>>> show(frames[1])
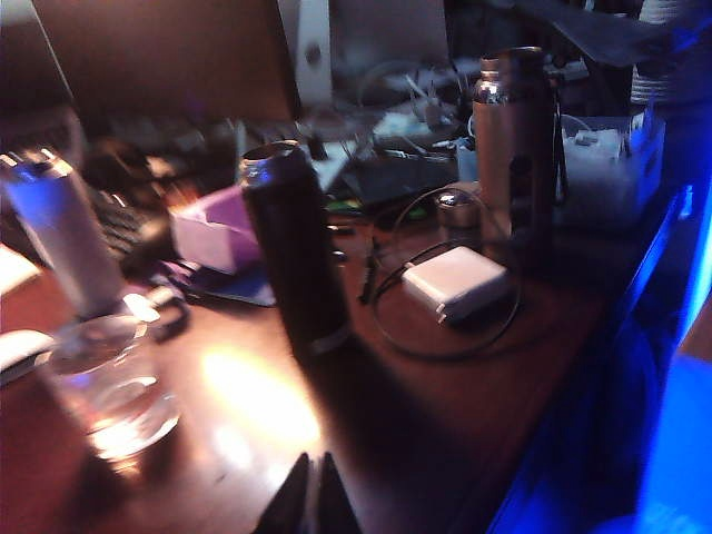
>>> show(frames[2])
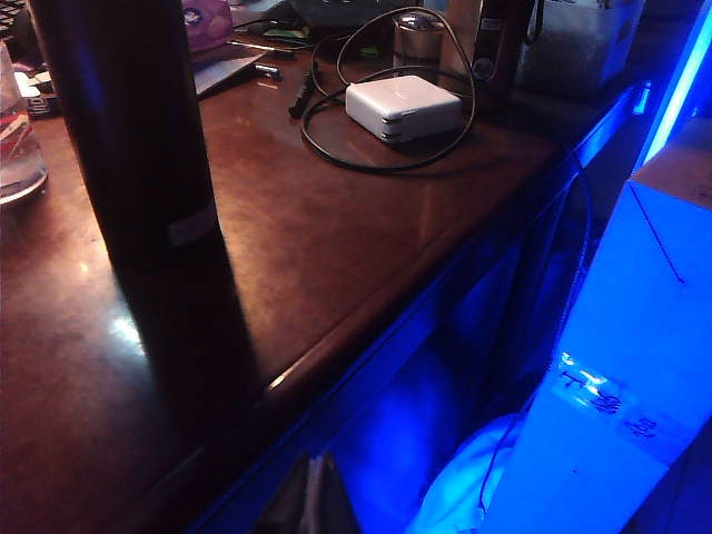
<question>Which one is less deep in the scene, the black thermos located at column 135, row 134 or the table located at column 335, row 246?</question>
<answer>The black thermos</answer>
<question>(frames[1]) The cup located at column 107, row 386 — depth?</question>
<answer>38.5 centimeters</answer>
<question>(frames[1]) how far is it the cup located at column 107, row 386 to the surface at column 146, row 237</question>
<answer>32.8 centimeters</answer>
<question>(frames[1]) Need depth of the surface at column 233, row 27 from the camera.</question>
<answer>72.3 centimeters</answer>
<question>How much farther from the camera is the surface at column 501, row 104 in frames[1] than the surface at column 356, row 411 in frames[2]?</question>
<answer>20.0 centimeters</answer>
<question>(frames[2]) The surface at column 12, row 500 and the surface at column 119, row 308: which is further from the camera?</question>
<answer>The surface at column 119, row 308</answer>
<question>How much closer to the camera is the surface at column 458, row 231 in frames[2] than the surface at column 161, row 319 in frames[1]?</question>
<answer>25.6 centimeters</answer>
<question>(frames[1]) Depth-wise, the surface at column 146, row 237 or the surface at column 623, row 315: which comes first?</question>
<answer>The surface at column 623, row 315</answer>
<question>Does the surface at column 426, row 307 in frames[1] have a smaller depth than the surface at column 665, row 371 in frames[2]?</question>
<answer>No</answer>
